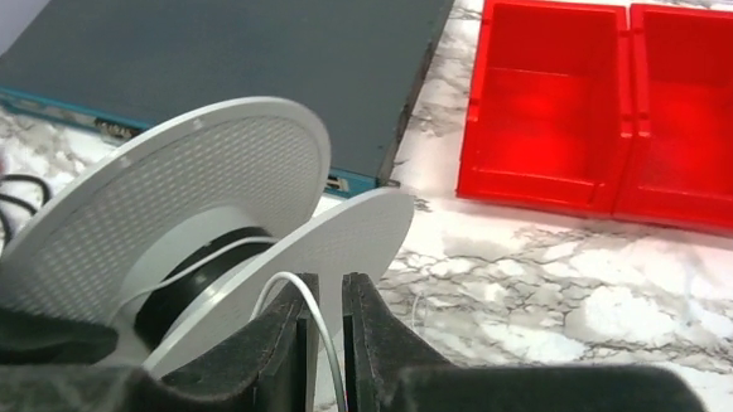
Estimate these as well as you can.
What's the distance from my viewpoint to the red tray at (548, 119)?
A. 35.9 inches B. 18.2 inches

B. 18.2 inches

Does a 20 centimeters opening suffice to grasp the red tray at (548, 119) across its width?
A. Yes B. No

A. Yes

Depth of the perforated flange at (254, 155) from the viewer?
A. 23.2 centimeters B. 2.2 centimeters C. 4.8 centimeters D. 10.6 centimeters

A. 23.2 centimeters

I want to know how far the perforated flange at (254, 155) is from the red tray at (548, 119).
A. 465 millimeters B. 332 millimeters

B. 332 millimeters

